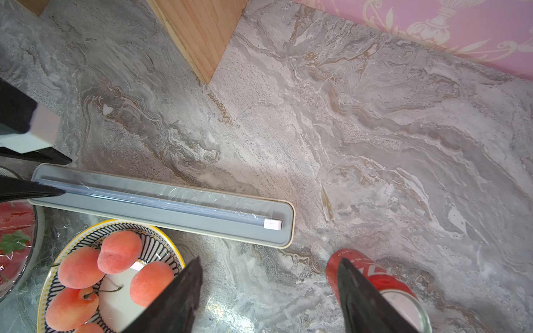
If the screen darkens row by row starting at the bottom, which of the red cola can at x=395, y=290 or the marble at x=345, y=120 goes dark first?
A: the marble
B: the red cola can
B: the red cola can
Gust hitting the red cola can at x=395, y=290 on its outward-facing side: would it move right or left in the photo?
A: left
B: right
A: left
